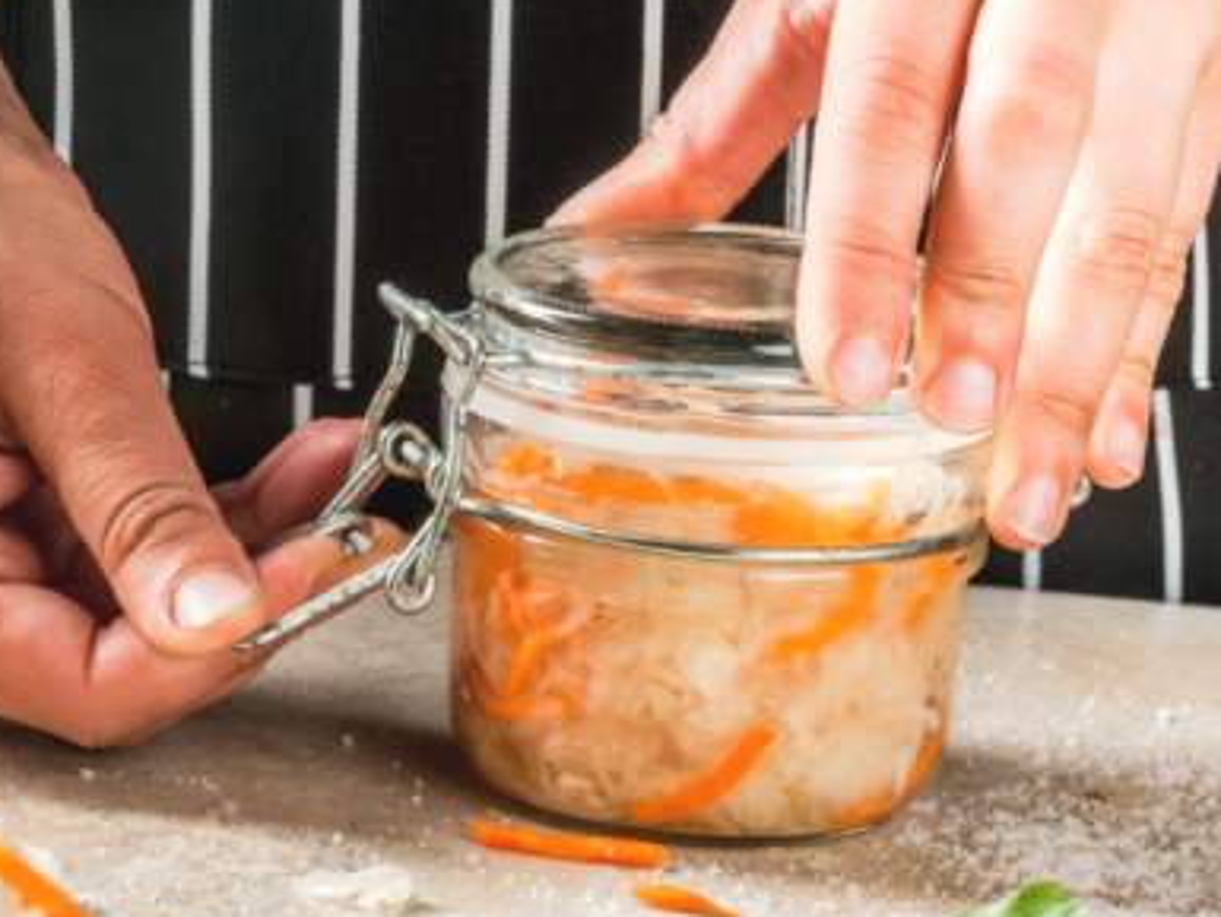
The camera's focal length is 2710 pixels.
* **the jar of preserved vegetables at (673, 544) distance from the shredded carrot at (569, 845):** 6 cm
* **depth to the glass lid at (651, 293):** 46 cm
* **distance between the spot at pixel (924, 509) and the glass lid at (651, 293):** 6 cm
* **estimated depth of the jar of preserved vegetables at (673, 544):** 43 cm
* **real distance the spot at pixel (759, 547) to the spot at pixel (287, 334):** 23 cm
* **sensor-to-shredded carrot at (569, 845) distance:** 45 cm
* **the spot at pixel (287, 334) depth from viewpoint:** 63 cm
* **the spot at pixel (759, 547) or the spot at pixel (340, 80) in front:** the spot at pixel (759, 547)
